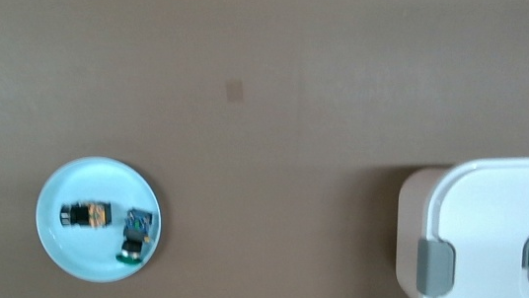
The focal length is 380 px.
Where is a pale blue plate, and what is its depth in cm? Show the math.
Pixel: (84, 252)
Edges: (36, 219), (160, 219)
Apparent span = 160 - 36 = 124 px
Actual span ≈ 18.5 cm
Distance = focal length · actual span / apparent span = 380 · 18.5 / 124 = 56.7 cm
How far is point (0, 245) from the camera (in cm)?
58.7
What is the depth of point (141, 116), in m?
0.560
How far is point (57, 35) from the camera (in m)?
0.549
